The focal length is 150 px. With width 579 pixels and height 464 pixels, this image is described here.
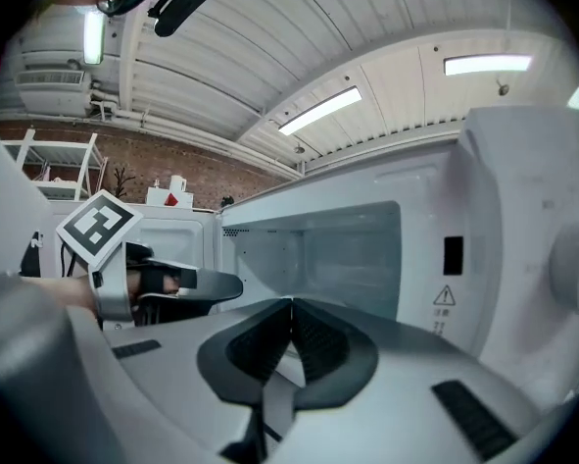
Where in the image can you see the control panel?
(453, 257)

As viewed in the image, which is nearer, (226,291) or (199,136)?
(226,291)

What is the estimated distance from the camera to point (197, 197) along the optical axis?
6.663 ft

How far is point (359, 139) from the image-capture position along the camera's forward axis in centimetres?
234.5

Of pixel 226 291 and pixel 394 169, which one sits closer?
pixel 394 169

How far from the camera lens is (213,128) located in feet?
6.63

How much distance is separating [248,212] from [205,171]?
251.3 centimetres

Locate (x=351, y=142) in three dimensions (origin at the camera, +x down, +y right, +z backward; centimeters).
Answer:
(-172.3, 119.8, -245.9)

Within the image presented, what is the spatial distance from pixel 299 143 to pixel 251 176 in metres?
1.14

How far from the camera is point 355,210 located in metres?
0.10

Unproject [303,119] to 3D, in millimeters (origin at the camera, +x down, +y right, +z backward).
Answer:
(-1373, 166, -1523)

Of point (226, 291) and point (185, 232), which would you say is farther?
point (185, 232)

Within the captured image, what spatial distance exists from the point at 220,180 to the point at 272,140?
1202 millimetres

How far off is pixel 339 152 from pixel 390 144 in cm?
102.6

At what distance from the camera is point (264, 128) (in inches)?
83.54

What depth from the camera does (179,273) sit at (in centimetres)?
10.8

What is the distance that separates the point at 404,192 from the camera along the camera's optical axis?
6.7cm

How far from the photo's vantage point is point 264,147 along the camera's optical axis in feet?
8.81
